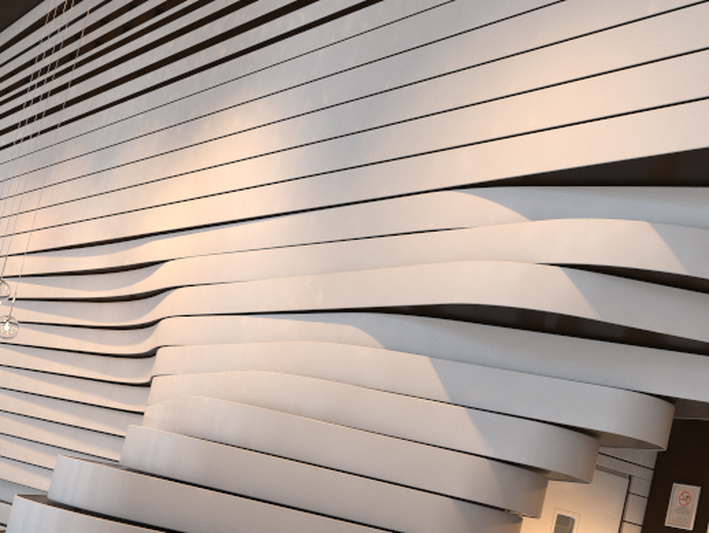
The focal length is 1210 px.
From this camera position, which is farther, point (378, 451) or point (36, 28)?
point (36, 28)

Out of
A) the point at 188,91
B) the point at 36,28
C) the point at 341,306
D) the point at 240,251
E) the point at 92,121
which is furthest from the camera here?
the point at 36,28

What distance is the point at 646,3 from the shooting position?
446 centimetres

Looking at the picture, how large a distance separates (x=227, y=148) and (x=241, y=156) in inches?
8.5

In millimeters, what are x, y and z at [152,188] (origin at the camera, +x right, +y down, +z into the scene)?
(-1294, -494, 7800)

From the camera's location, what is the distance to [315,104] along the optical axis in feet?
20.7

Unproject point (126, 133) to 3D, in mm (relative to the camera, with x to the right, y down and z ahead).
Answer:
(-1581, -912, 8478)

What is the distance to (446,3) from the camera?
5.60 meters

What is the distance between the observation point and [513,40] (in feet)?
16.6

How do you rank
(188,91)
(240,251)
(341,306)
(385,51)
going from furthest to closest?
(188,91) > (240,251) > (385,51) > (341,306)

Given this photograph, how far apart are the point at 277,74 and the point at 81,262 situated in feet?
8.61

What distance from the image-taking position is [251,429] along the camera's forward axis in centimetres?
473

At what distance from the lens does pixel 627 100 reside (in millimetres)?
4381

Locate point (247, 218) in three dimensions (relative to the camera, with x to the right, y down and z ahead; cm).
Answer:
(-58, -26, 661)

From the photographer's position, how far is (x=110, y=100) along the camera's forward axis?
29.4 feet

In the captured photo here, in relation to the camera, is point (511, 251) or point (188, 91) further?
point (188, 91)

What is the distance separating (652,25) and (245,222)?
9.27 ft

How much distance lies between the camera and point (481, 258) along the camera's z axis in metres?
4.80

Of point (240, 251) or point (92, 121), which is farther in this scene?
point (92, 121)

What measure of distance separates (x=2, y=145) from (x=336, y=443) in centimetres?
733

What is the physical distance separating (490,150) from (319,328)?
1.20 m

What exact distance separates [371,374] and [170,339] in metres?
2.28

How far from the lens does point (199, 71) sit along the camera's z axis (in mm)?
7851
